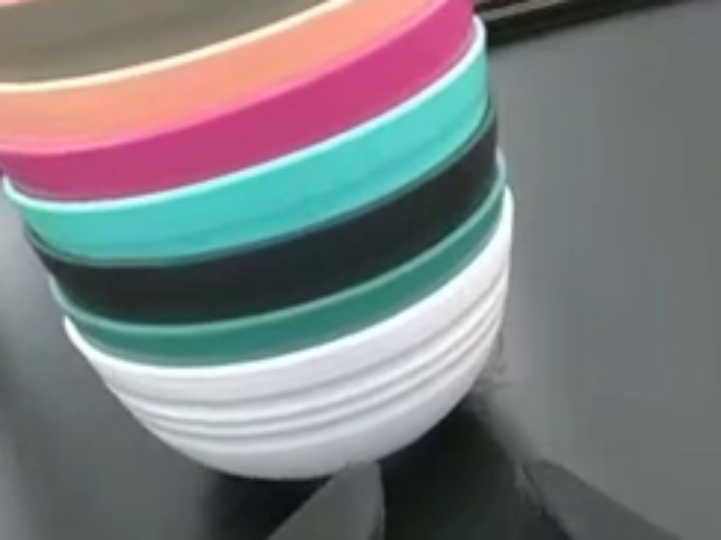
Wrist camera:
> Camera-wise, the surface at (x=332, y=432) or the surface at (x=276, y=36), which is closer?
the surface at (x=276, y=36)
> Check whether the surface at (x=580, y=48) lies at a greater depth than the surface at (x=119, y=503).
yes
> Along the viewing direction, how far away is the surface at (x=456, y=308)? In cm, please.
approx. 27.3 centimeters
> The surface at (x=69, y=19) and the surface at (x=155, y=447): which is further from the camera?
the surface at (x=155, y=447)
